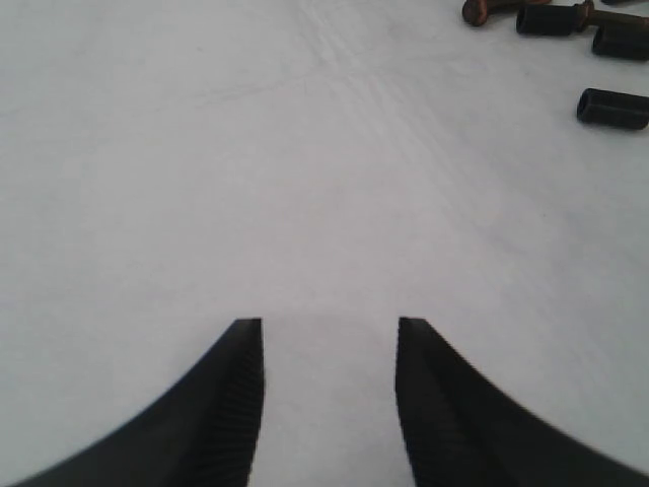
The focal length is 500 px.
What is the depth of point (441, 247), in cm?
22.9
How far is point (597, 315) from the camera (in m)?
0.210
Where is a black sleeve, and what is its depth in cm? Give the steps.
Location: (613, 108)
Edges: (610, 127), (616, 93)
Size in the image = √((616 − 610)² + (127 − 93)²) = 35 px
Real size ≈ 1.8 cm
Distance from the camera = focal length × real size / size in the image = 500 × 1.8 / 35 = 25.7 cm
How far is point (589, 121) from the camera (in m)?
0.280
